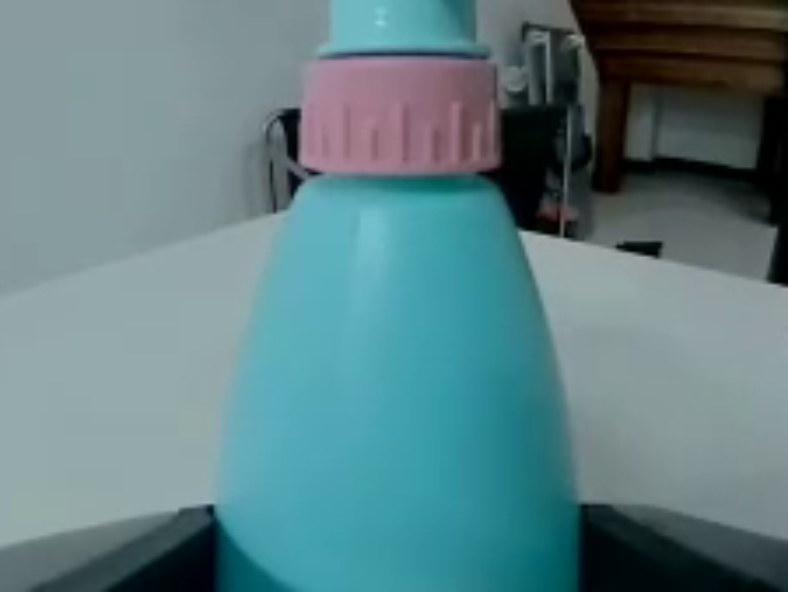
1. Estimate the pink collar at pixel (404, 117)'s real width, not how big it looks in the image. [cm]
1.5 cm
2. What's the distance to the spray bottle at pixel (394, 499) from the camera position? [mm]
63 mm
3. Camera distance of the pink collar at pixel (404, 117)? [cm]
6.4 cm
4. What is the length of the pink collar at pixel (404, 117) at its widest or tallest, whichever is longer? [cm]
2.6 cm
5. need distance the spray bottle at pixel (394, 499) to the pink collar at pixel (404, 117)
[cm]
4.8 cm
